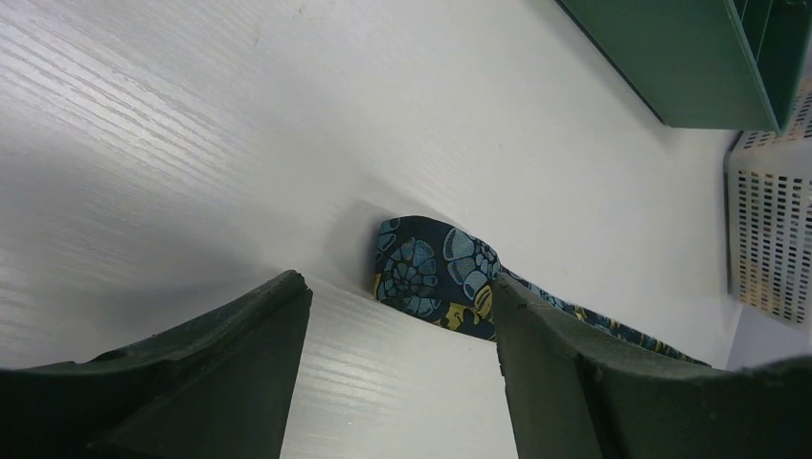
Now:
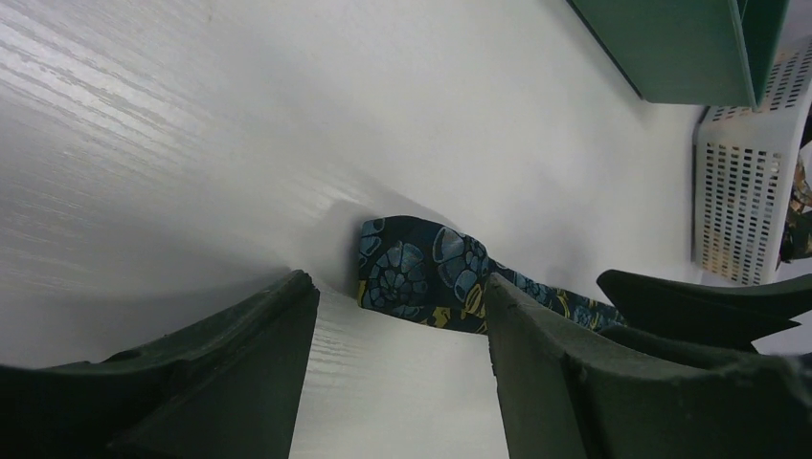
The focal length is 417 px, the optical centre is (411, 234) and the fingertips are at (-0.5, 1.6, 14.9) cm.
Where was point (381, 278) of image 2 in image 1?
[394, 271]
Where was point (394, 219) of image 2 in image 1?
[407, 218]
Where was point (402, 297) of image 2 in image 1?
[413, 288]
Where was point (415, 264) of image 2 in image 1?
[426, 259]
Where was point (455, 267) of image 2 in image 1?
[465, 266]
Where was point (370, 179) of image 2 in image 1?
[388, 183]
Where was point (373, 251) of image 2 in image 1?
[389, 247]
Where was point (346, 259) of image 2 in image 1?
[364, 254]
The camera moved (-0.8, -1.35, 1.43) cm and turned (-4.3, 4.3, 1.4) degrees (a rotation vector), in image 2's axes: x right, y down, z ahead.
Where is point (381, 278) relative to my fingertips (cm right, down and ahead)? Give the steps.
Match in image 1: (394, 271)
Lens distortion: small
Without the rotation = (394, 271) rotated by (4.3, -4.3, -1.4) degrees = (363, 241)
Parallax in y = 241 - 278 = -37 px
Pixels from centre = 241 - 234 = 7 px
Depth = (focal length · move down - pixels from centre · move ahead) / parallax = (417 · (-1.35) - 7 · 1.43) / (-37) = (-562.95 - 10.01) / (-37) = -572.96 / (-37) = 15.5 cm
Right of the camera = (x - centre x) · depth / focal length = (381 - 411) · 15.5 / 417 = -1.1 cm
Down from the camera = (y - centre y) · depth / focal length = (278 - 234) · 15.5 / 417 = 1.6 cm
Offset = (right, down, depth) - fingertips = (-1.1, 1.6, 15.5) - (-0.5, 1.6, 14.9) = (-0.6, 0.0, 0.6) cm
Would closing now pinch that exact spot? yes
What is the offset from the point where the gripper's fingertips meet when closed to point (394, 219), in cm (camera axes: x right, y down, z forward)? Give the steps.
Match in image 1: (407, 218)
Lens distortion: small
Without the rotation = (407, 218) rotated by (4.3, -4.3, -1.4) degrees = (375, 187)
Parallax in y = 187 - 219 = -32 px
Pixels from centre = 187 - 234 = -47 px
Depth = (focal length · move down - pixels from centre · move ahead) / parallax = (417 · (-1.35) - (-47) · 1.43) / (-32) = (-562.95 - (-67.21)) / (-32) = -495.74 / (-32) = 15.5 cm
Right of the camera = (x - centre x) · depth / focal length = (394 - 411) · 15.5 / 417 = -0.6 cm
Down from the camera = (y - centre y) · depth / focal length = (219 - 234) · 15.5 / 417 = -0.6 cm
Offset = (right, down, depth) - fingertips = (-0.6, -0.6, 15.5) - (-0.5, 1.6, 14.9) = (-0.1, -2.2, 0.6) cm
Would closing now pinch that exact spot? no
